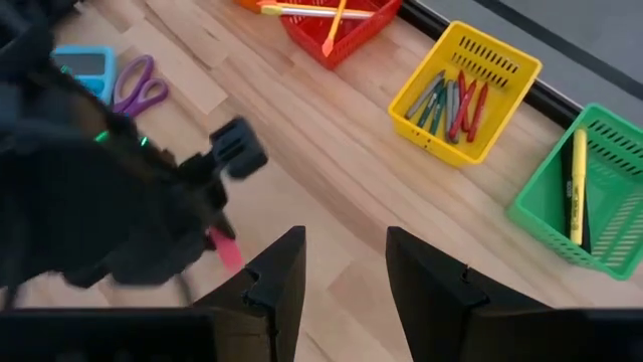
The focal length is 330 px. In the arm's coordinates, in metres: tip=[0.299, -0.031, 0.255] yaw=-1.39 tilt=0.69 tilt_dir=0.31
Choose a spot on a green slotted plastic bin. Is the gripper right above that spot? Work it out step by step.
Green slotted plastic bin: pixel (615, 137)
Where the gripper would land: (353, 276)
Offset right in the picture: about 0.286 m
Offset up in the picture: about 0.142 m
Picture right, in the arm's axes = (cos(yaw), sin(yaw)) = (cos(-1.39), sin(-1.39)) = (0.180, -0.984)
Picture up, in the arm's axes = (-sin(yaw), cos(yaw)) = (0.984, 0.180)
Move = offset right * picture right + offset up * picture up = 0.286 * (0.180, -0.984) + 0.142 * (0.984, 0.180) = (0.191, -0.256) m
New position = tip + move = (0.299, -0.031) + (0.191, -0.256) = (0.490, -0.287) m
Distance to move = sqrt(0.191^2 + (-0.256)^2) = 0.319 m
Lined up (within 0.02 m)? 0.319 >= 0.02, so no
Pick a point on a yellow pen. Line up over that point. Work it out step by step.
Yellow pen: pixel (579, 160)
Where the gripper would land: (353, 276)
Offset right in the picture: about 0.249 m
Offset up in the picture: about 0.119 m
Picture right, in the arm's axes = (cos(yaw), sin(yaw)) = (cos(-1.39), sin(-1.39)) = (0.180, -0.984)
Picture up, in the arm's axes = (-sin(yaw), cos(yaw)) = (0.984, 0.180)
Move = offset right * picture right + offset up * picture up = 0.249 * (0.180, -0.984) + 0.119 * (0.984, 0.180) = (0.162, -0.224) m
New position = tip + move = (0.299, -0.031) + (0.162, -0.224) = (0.461, -0.255) m
Distance to move = sqrt(0.162^2 + (-0.224)^2) = 0.276 m
Lined up already (within 0.02 m)? 0.276 >= 0.02, so no
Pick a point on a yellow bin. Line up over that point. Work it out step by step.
Yellow bin: pixel (467, 50)
Where the gripper would land: (353, 276)
Offset right in the picture: about 0.151 m
Offset up in the picture: about 0.268 m
Picture right, in the arm's axes = (cos(yaw), sin(yaw)) = (cos(-1.39), sin(-1.39)) = (0.180, -0.984)
Picture up, in the arm's axes = (-sin(yaw), cos(yaw)) = (0.984, 0.180)
Move = offset right * picture right + offset up * picture up = 0.151 * (0.180, -0.984) + 0.268 * (0.984, 0.180) = (0.291, -0.100) m
New position = tip + move = (0.299, -0.031) + (0.291, -0.100) = (0.590, -0.131) m
Distance to move = sqrt(0.291^2 + (-0.100)^2) = 0.308 m
Lined up already (within 0.02 m)? 0.308 >= 0.02, so no
